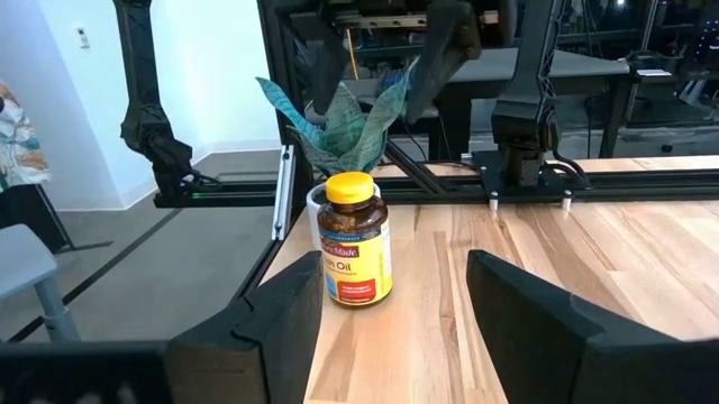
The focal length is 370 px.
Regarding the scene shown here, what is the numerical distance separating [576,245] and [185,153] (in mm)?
615

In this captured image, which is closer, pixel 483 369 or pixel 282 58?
pixel 483 369

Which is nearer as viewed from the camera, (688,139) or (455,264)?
(455,264)

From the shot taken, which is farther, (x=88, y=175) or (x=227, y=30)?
(x=227, y=30)

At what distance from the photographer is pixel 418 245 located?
0.478m

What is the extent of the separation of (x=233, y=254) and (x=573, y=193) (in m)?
1.847

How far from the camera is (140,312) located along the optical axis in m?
1.641

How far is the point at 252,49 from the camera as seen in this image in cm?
301.0

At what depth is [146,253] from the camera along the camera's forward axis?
211.0cm

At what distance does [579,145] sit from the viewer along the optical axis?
9.417ft

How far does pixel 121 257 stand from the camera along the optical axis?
2.067 meters

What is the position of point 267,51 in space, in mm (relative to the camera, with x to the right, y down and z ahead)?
(-136, -211, 502)

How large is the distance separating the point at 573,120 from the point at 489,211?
2882 mm

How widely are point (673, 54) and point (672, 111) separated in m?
1.429

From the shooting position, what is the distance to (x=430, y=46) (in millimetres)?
248

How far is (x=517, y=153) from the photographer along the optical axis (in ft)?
1.790

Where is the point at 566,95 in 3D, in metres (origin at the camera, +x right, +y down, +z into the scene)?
(0.457, -0.245, 0.825)

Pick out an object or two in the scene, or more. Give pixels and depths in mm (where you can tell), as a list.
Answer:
- yellow cap [351, 187]: 335 mm
- white pot [315, 210]
